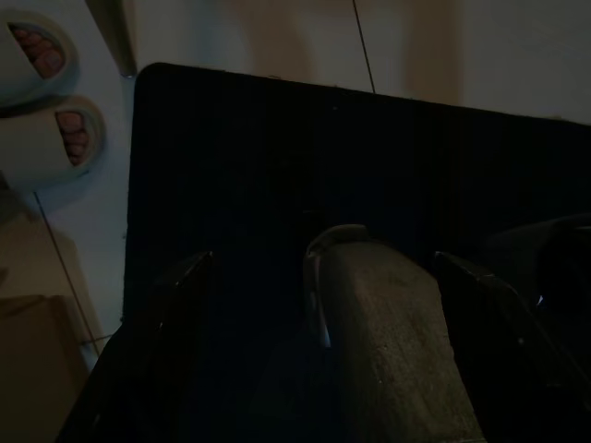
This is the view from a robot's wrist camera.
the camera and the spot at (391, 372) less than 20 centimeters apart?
yes

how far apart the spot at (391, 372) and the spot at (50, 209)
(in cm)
59.8 centimeters

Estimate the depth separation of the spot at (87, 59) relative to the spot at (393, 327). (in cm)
39.9 centimeters

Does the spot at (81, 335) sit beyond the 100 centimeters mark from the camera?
no

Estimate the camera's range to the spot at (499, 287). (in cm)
8.2 centimeters

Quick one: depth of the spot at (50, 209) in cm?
55.4 centimeters

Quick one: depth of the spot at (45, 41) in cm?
51.2 centimeters

